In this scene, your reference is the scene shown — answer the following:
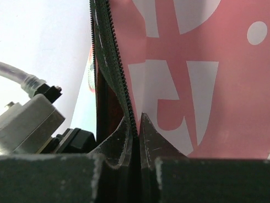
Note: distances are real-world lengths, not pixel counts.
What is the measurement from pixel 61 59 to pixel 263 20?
704 mm

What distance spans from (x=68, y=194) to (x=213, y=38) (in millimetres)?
265

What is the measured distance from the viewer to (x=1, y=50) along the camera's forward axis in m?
0.701

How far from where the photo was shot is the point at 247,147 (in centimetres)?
23.1

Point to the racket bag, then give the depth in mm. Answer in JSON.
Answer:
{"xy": [208, 69], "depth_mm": 258}

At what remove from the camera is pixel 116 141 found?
9.4 cm

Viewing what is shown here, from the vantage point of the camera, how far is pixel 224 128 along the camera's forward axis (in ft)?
0.810

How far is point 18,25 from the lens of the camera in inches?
27.87

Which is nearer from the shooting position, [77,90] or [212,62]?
[212,62]

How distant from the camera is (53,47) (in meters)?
0.773

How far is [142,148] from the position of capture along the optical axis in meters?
0.087

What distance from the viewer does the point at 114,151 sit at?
8.4 centimetres

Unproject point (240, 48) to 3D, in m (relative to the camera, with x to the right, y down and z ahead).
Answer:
(0.123, -0.061, 0.245)

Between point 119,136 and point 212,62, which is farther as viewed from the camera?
point 212,62

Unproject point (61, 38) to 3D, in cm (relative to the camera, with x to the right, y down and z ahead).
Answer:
(-26.9, -23.2, 77.9)

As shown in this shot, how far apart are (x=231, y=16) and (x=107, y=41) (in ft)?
0.656

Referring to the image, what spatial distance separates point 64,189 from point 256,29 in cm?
26.9

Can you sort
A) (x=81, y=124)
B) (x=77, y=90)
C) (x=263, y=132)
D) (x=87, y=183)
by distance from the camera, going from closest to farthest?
1. (x=87, y=183)
2. (x=263, y=132)
3. (x=81, y=124)
4. (x=77, y=90)
